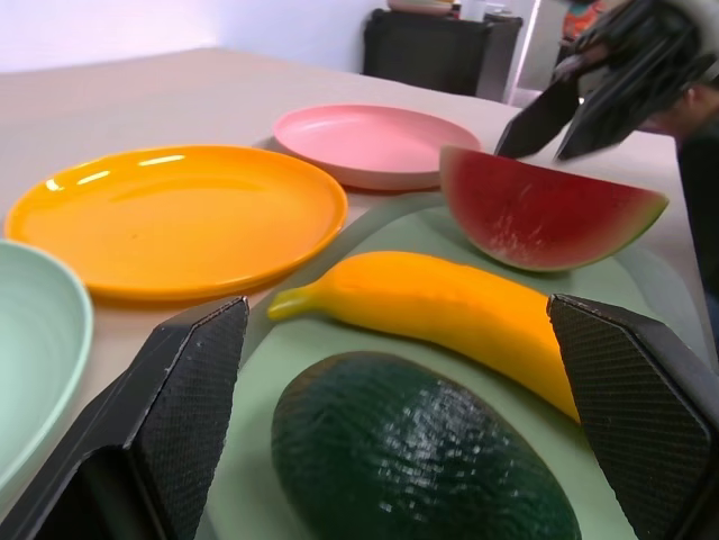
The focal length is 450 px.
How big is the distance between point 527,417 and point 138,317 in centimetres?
17.8

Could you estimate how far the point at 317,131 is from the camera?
45.5cm

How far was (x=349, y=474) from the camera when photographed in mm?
102

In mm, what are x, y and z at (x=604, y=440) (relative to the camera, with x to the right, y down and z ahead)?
(44, 30, 79)

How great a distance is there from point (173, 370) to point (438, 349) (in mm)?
149

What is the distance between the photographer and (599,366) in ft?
0.27

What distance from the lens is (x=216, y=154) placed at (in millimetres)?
357

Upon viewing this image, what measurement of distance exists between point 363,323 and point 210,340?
126mm

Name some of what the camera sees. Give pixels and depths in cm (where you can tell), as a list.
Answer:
- avocado (421,455): 10.3 cm
- pink plate (371,141)

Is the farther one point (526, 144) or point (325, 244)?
point (526, 144)

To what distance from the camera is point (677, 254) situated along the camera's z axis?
1.000 ft

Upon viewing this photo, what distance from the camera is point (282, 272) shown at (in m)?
0.23

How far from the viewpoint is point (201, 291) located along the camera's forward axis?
0.21 m

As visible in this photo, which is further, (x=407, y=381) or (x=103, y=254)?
(x=103, y=254)

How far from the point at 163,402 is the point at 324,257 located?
0.662ft

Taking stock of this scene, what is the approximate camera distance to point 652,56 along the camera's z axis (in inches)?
8.07

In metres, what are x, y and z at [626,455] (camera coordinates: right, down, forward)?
(0.044, 0.030, 0.073)

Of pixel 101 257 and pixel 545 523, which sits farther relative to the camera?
pixel 101 257
